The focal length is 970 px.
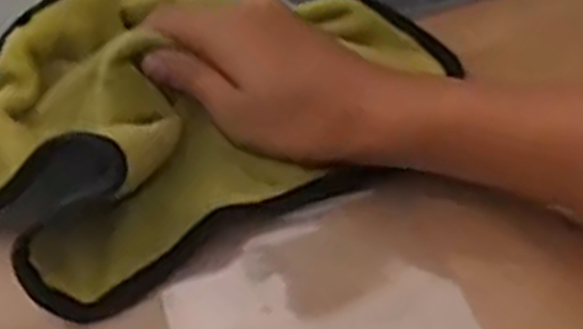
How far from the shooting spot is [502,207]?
418mm

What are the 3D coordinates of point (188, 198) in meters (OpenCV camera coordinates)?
(-0.046, 0.015, 0.435)

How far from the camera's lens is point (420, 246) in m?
0.410

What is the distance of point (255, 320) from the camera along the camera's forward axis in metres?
0.392

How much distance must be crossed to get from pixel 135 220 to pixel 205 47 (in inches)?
3.32

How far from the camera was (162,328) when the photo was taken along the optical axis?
1.284 ft

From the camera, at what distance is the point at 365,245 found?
1.349ft

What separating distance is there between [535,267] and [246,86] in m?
0.148

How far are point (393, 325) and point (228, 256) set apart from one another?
7.9 cm

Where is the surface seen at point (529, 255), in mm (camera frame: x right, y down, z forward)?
(99, 38, 403)

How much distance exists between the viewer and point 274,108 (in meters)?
0.428

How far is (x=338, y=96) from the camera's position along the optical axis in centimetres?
41.4

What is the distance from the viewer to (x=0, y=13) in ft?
1.961

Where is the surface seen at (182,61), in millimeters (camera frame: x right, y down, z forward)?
(-51, -48, 454)

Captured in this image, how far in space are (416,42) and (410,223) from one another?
0.132 m

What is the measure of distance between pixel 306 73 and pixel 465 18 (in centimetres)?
16.6

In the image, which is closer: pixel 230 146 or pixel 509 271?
pixel 509 271

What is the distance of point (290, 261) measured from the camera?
0.412 metres

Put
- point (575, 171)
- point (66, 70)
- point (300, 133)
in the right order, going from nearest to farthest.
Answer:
1. point (575, 171)
2. point (300, 133)
3. point (66, 70)

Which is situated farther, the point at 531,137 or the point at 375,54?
the point at 375,54

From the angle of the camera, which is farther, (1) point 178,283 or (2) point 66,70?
(2) point 66,70

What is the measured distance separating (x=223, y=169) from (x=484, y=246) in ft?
0.403

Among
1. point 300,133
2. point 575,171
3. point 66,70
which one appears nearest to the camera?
point 575,171
